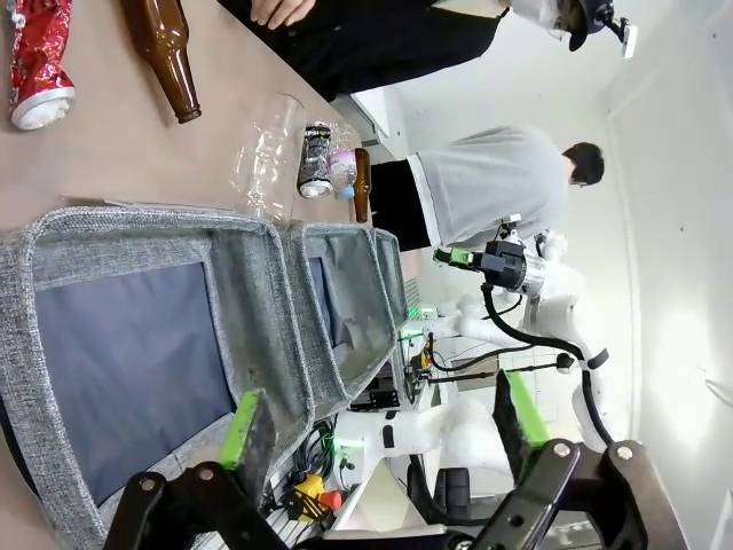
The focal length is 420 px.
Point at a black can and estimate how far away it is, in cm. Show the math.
Pixel: (316, 160)
Edges: (300, 159), (329, 159)
Apparent size = 329 - 300 = 29 px
Real size ≈ 4.9 cm
Depth = focal length × real size / apparent size = 420 × 4.9 / 29 = 71.0 cm
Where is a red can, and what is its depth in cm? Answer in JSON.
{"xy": [38, 59], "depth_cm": 17.4}
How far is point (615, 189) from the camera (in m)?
2.837
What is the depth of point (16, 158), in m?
0.197
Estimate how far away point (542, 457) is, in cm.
8.6
